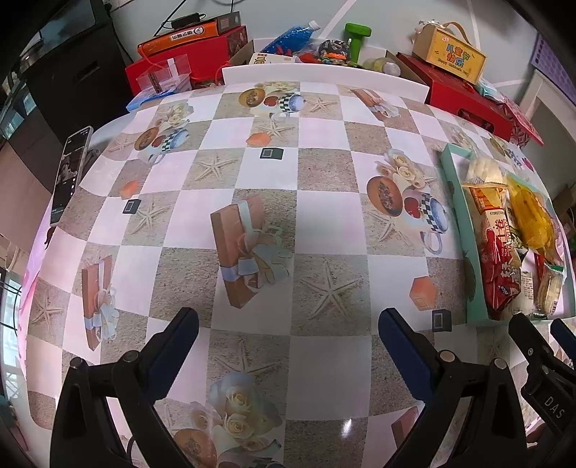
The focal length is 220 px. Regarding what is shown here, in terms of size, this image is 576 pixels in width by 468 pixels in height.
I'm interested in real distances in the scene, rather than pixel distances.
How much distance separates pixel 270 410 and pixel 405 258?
167 millimetres

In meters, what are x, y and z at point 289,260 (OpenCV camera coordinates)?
(0.002, 0.011, 0.180)

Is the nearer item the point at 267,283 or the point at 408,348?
the point at 408,348

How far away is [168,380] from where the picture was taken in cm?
6.8

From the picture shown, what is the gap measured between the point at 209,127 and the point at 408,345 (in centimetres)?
31.7

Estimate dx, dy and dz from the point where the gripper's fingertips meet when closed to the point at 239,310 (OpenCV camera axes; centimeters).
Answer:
(-3.6, 1.4, 3.2)

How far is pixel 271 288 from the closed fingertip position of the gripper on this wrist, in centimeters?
4.2

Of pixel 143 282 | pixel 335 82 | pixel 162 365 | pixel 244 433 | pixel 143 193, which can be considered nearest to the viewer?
pixel 162 365

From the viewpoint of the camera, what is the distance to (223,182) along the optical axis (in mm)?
216

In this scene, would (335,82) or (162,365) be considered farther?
(335,82)

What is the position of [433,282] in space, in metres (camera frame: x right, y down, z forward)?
(0.132, 0.031, 0.167)

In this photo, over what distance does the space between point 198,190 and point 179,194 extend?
0.023 m

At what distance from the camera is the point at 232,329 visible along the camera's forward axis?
157 mm

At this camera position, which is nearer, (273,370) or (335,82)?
(273,370)

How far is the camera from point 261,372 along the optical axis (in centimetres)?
14.3

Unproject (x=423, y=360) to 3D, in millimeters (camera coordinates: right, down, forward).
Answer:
(50, 42, 63)

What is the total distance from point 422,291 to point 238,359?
16.2 centimetres

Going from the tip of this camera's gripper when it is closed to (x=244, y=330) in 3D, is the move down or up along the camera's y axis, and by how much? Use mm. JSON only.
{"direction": "down", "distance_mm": 28}

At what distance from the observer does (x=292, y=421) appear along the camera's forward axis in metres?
0.125

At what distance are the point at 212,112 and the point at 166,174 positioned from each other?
0.126 meters

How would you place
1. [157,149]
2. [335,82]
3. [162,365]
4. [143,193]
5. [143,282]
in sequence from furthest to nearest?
[335,82]
[157,149]
[143,193]
[143,282]
[162,365]

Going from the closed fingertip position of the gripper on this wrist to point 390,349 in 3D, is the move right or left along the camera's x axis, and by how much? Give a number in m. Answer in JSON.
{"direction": "right", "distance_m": 0.051}

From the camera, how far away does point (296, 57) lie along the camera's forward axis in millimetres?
400

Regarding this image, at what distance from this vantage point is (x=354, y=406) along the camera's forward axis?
128 mm

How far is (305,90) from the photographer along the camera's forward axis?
28.4 centimetres

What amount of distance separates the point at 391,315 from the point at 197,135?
0.974 ft

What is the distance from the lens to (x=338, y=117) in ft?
0.864
